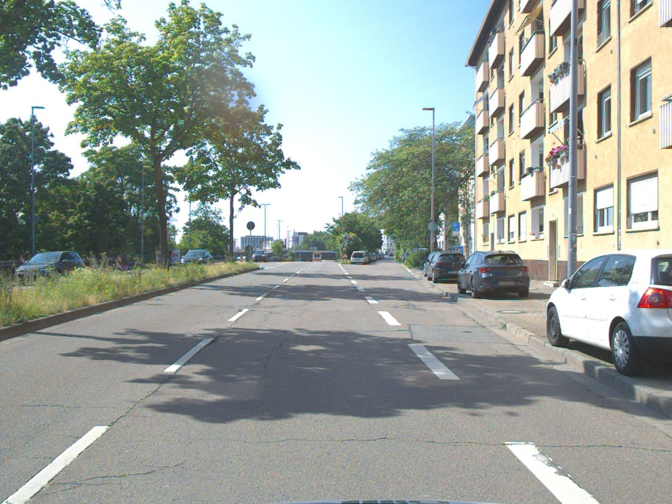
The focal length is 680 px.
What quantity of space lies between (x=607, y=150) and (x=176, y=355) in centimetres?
1550

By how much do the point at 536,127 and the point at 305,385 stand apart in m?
23.6

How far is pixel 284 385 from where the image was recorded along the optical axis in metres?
7.61

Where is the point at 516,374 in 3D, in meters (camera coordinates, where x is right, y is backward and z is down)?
(2.35, -8.78, 1.52)

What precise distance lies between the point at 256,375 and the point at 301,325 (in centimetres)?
547

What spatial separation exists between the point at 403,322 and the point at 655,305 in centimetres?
742

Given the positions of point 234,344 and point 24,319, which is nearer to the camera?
point 234,344

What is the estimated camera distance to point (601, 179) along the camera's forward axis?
20.9 meters

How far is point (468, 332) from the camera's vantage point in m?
13.1

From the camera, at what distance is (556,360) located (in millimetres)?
9957

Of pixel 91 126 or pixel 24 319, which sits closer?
pixel 24 319

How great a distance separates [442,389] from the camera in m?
7.58

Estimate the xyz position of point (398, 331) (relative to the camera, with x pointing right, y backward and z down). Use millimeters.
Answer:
(1199, -13029, 1453)

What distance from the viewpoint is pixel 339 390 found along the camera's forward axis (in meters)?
7.39

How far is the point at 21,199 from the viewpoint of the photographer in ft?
149

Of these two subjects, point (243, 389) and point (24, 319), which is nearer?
point (243, 389)

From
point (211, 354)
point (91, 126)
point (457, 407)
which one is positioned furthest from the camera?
point (91, 126)

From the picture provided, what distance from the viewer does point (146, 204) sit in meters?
74.6

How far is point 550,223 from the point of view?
27.4m

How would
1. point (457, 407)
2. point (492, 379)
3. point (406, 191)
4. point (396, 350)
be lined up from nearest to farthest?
point (457, 407) < point (492, 379) < point (396, 350) < point (406, 191)

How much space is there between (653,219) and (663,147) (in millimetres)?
2341

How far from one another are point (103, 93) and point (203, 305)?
36.2ft

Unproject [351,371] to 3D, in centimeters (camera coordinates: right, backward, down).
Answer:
(19, -861, 144)
